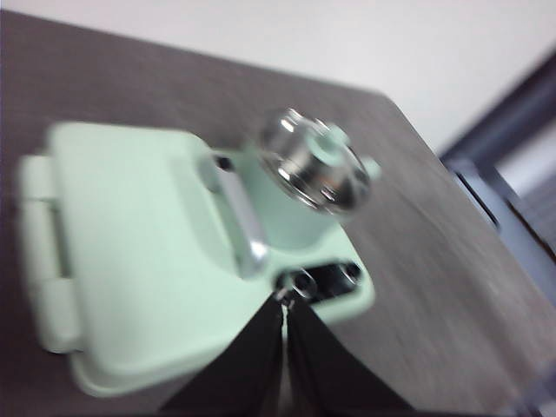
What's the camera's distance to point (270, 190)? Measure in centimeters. Approximately 41.4cm.
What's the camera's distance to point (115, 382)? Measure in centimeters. Approximately 28.6cm.
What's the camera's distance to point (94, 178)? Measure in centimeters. Approximately 36.0cm.
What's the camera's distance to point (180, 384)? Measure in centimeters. Approximately 37.7cm.
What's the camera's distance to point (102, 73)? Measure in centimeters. Approximately 59.0cm.
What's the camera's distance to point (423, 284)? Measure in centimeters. Approximately 67.3cm.
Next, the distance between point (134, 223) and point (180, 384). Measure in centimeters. Approximately 16.0cm.
